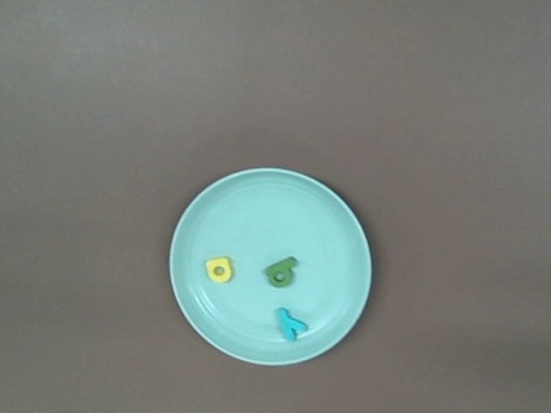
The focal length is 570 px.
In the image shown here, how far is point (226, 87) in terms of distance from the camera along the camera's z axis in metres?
0.558

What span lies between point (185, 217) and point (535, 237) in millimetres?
338

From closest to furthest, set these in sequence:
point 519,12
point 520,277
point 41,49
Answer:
1. point 519,12
2. point 520,277
3. point 41,49

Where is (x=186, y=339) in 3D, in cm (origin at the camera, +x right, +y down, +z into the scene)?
(-9.5, 14.2, 60.5)

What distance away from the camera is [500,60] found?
20.30 inches

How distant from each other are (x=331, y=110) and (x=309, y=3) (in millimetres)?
100

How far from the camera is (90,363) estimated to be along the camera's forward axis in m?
0.628

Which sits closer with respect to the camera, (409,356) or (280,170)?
(280,170)

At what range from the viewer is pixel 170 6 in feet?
1.822

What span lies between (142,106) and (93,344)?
26.6 cm

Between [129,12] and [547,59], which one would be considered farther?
[129,12]

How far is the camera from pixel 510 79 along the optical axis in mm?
517

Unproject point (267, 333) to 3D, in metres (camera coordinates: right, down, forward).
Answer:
(-0.008, 0.131, 0.582)

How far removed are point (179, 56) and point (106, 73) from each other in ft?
0.255

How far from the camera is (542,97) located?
515 mm

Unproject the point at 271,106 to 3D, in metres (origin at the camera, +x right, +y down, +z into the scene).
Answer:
(-0.003, -0.097, 0.554)

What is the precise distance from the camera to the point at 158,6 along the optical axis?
55.7 cm

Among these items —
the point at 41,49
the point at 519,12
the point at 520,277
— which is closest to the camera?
the point at 519,12

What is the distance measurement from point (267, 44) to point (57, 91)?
8.64 inches

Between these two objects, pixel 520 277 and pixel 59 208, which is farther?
pixel 59 208

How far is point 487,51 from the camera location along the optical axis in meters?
0.516

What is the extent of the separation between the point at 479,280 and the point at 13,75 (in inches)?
20.18

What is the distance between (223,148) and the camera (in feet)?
1.864
